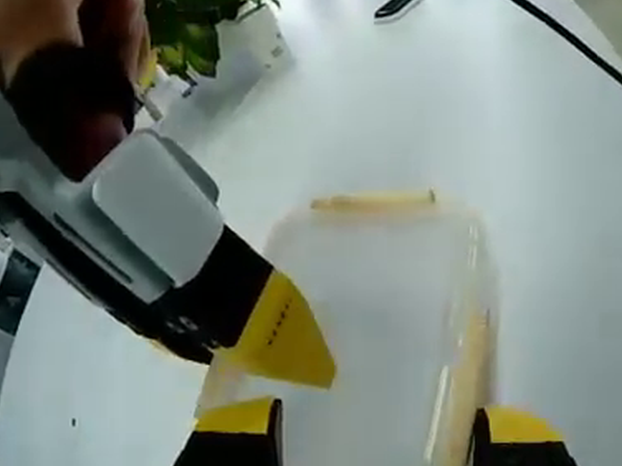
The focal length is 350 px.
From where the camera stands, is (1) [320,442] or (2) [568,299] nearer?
(2) [568,299]

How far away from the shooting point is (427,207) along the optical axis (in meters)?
0.23

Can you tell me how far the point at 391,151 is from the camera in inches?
11.31

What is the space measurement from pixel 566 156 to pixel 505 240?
0.289 feet

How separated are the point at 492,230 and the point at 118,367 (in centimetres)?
37.7

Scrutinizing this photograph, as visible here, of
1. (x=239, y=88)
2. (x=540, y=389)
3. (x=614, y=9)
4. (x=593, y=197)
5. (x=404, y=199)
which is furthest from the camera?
(x=614, y=9)

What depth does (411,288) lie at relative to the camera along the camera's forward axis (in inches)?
8.13

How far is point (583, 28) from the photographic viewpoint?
0.27 metres

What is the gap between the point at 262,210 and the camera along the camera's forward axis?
0.33 metres

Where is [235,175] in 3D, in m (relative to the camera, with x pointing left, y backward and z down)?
(0.087, -0.390, -0.064)

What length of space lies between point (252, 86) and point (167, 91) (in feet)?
1.07

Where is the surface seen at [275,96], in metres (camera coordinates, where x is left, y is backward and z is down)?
(0.056, -0.471, -0.192)

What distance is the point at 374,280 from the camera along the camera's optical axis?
0.22m

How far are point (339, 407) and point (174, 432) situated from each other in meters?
0.15

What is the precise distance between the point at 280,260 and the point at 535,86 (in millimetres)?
273

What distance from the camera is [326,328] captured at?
0.724ft

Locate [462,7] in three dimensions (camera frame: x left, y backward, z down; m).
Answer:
(-0.206, -0.409, -0.344)

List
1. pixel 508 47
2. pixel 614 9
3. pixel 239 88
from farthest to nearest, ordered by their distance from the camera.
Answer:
pixel 614 9
pixel 239 88
pixel 508 47

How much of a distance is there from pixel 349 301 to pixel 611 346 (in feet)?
0.53

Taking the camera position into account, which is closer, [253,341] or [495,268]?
[253,341]

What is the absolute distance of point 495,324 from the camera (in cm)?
16.7

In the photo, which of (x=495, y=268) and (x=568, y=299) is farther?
(x=495, y=268)

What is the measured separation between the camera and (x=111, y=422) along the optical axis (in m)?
0.28
